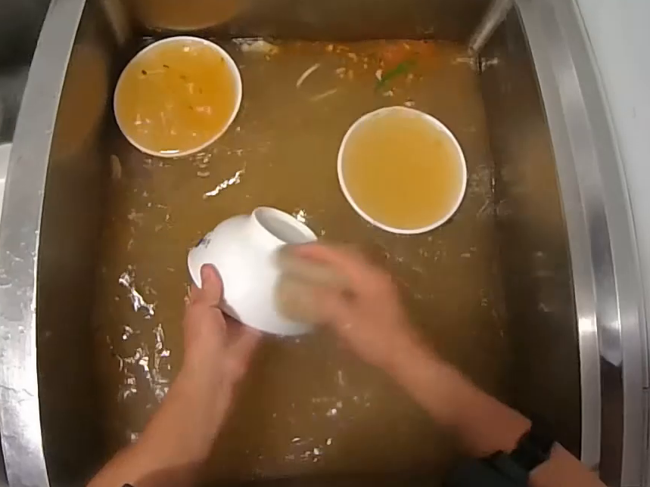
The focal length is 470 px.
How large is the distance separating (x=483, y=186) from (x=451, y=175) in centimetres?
5.0

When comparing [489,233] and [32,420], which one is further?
[489,233]

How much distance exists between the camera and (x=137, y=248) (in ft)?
1.724

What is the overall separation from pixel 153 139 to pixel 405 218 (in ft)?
1.081

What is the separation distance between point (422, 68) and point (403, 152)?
139 mm

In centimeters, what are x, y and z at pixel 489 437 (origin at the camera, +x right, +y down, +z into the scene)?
(12.4, 15.5, 32.5)

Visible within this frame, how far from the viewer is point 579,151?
43.1 cm

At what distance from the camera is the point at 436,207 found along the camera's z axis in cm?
56.1

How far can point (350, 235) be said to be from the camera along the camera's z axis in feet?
1.848

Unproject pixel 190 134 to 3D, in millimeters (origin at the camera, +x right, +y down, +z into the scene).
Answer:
(-170, -133, 555)

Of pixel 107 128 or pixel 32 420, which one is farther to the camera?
pixel 107 128

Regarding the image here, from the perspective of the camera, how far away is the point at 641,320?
0.399 metres

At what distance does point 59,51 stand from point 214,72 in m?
0.213

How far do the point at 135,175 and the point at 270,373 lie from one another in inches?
11.41

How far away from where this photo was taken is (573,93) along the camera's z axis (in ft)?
1.452

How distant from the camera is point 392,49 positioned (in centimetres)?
59.5

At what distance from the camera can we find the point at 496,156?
0.581 metres

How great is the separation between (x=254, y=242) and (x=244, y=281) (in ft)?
0.141

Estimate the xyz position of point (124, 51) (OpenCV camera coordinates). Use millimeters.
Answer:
(-276, -250, 549)

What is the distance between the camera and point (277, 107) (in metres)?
0.583
